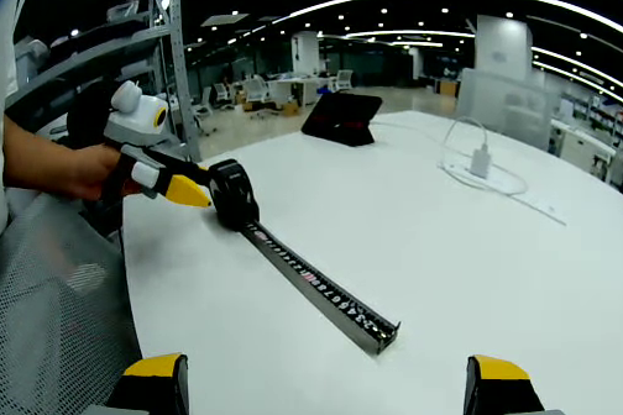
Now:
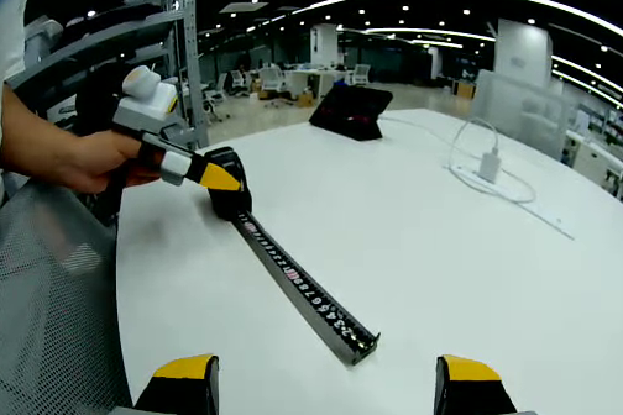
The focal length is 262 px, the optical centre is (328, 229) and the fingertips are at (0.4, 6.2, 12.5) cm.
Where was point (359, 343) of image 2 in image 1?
[381, 334]
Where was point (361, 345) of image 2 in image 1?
[383, 335]
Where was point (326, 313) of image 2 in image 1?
[347, 309]
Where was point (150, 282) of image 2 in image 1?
[165, 294]
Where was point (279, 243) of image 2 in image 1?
[292, 249]
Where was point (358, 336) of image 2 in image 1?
[380, 327]
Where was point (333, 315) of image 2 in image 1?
[353, 310]
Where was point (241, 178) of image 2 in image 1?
[248, 189]
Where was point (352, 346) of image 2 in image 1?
[376, 336]
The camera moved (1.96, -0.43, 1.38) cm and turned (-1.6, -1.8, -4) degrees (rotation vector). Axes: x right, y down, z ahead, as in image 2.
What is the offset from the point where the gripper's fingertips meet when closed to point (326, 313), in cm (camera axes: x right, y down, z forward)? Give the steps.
Same point in image 1: (347, 309)
Lens distortion: small
Without the rotation = (347, 309) rotated by (1.6, 1.8, 4) degrees = (350, 303)
Parallax in x = 350 - 326 = 24 px
Pixels from centre = 350 - 328 = 22 px
Depth = (focal length × move right - pixels from centre × move ahead) / parallax = (262 × 1.96 - 22 × 1.38) / 24 = (513.52 - 30.36) / 24 = 483.16 / 24 = 20.1 cm
Right of the camera ≈ -0.1 cm
Down from the camera ≈ 6.7 cm
Offset = (right, down, depth) - fingertips = (-0.1, 6.7, 20.1) - (0.4, 6.2, 12.5) = (-0.5, 0.5, 7.6) cm
Would closing now pinch that exact spot? no
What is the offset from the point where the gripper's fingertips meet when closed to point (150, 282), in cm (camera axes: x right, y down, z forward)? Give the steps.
Same point in image 1: (165, 294)
Lens distortion: too large to triangulate
Depth by eye ≈ 23.5 cm
Right of the camera ≈ -19.6 cm
Down from the camera ≈ 5.8 cm
Offset = (right, down, depth) - fingertips = (-19.6, 5.8, 23.5) - (0.4, 6.2, 12.5) = (-20.0, -0.4, 11.0) cm
Would closing now pinch that exact spot? no
